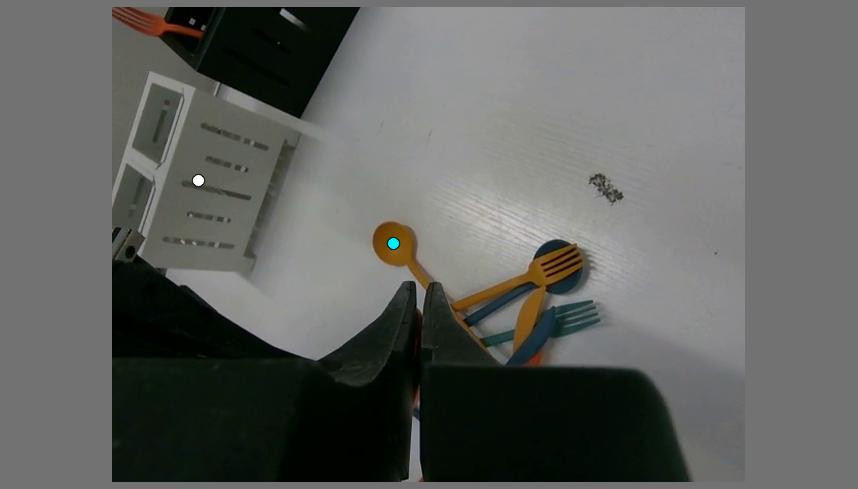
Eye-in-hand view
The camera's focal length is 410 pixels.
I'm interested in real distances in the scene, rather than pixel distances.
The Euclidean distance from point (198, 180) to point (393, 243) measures 0.218 m.
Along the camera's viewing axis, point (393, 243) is 0.398 m out.
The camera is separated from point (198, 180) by 0.424 m.
